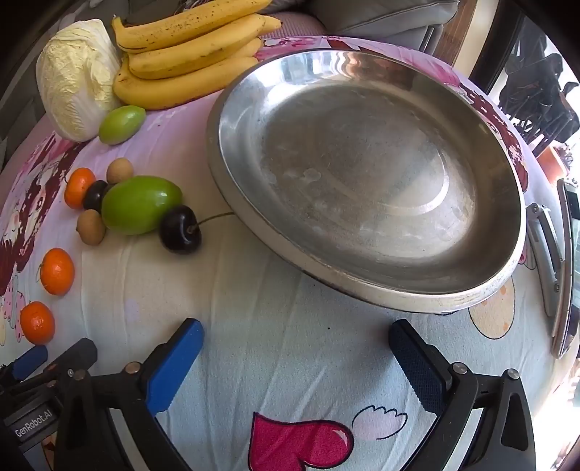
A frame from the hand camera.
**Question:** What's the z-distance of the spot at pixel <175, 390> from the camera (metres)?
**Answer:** 0.069 m

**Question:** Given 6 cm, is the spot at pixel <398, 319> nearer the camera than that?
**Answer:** No

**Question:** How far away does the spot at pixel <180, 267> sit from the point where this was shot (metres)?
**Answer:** 0.113 m

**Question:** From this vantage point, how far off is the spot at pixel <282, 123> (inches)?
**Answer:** 5.8 in

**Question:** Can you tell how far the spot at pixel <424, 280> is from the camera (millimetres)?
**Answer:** 100 mm

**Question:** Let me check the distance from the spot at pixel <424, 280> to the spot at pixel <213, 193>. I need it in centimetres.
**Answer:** 13.1 cm

